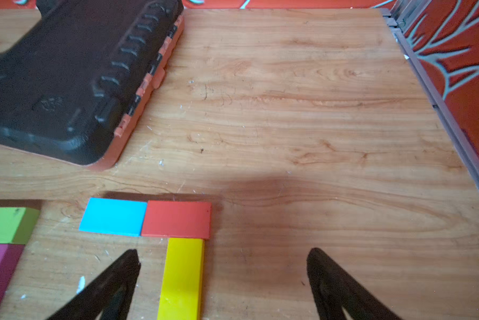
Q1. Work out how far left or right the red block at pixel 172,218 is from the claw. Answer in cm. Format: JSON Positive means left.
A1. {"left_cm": 4.8}

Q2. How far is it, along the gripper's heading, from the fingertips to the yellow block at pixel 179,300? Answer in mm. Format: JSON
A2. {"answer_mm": 16}

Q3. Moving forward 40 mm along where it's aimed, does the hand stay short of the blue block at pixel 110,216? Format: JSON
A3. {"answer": true}

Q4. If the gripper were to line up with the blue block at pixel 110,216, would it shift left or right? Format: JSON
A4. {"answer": "left"}

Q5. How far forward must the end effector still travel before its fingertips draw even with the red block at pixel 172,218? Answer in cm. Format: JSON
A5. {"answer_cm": 6.2}

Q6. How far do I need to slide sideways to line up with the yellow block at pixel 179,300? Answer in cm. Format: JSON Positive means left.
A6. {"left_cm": 3.5}

